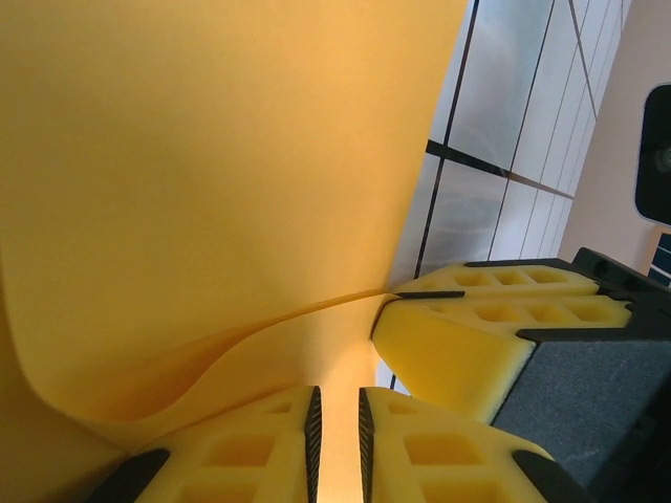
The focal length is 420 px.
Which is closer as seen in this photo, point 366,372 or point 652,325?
point 652,325

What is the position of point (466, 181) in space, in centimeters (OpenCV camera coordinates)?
(5.2, -2.8, 16.2)

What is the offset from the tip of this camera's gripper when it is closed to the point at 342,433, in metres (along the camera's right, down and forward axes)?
(0.001, 0.018, 0.026)

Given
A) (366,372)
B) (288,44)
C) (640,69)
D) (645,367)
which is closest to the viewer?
(288,44)

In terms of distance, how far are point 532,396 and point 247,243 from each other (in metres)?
0.073

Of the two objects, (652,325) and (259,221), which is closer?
(259,221)

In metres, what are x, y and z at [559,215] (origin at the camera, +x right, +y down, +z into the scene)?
(0.248, -0.042, 0.452)

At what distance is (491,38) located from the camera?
0.143 metres

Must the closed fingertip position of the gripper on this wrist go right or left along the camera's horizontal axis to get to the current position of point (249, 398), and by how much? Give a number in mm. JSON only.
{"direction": "left", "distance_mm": 18}

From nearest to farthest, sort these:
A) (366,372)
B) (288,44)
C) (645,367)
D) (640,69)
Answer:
(288,44) → (645,367) → (366,372) → (640,69)

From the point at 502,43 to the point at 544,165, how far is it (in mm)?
166

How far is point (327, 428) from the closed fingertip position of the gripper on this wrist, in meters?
0.022

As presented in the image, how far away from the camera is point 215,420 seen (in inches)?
2.89

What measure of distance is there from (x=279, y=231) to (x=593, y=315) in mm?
86

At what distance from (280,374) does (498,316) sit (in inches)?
2.36

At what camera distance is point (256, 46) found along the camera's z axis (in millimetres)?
62

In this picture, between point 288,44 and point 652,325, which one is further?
point 652,325

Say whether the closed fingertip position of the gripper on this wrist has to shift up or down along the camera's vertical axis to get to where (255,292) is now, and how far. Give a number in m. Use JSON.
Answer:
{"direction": "up", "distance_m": 0.027}

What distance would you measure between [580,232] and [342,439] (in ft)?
1.971

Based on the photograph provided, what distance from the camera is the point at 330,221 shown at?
8.9cm

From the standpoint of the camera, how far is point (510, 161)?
0.210m

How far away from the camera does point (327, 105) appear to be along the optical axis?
0.078 m

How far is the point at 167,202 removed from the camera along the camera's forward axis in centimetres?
5.6

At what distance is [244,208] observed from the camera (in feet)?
0.222

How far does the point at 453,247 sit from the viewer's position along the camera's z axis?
170 millimetres

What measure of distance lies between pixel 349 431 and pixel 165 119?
0.340 ft

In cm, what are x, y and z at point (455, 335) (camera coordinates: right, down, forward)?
(2.9, 2.0, 10.0)
